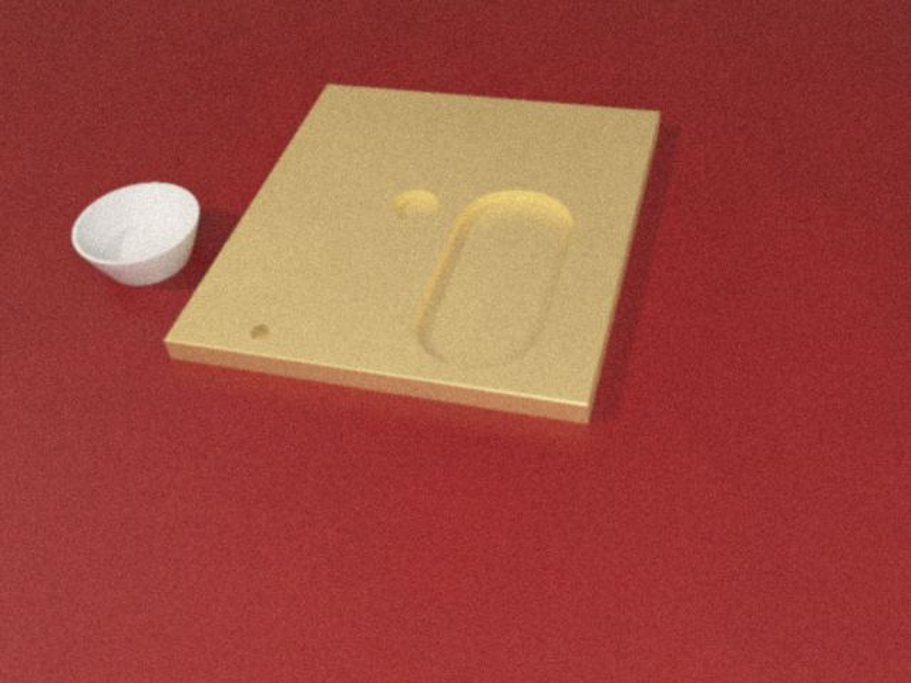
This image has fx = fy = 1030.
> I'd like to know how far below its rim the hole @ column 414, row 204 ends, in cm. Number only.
0.5
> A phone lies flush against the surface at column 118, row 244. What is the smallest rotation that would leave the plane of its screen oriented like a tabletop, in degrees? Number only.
1
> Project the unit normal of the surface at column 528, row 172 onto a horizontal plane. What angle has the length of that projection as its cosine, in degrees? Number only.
90
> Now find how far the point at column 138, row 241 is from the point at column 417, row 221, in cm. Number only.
13.1
